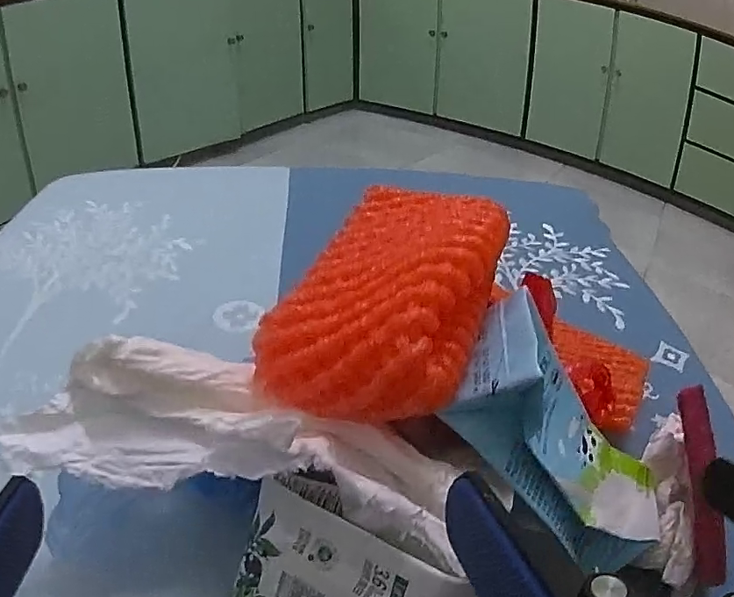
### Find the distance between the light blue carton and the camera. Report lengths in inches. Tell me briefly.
6.5 inches from the camera.

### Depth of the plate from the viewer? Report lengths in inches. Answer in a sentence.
I can't find the plate in this picture.

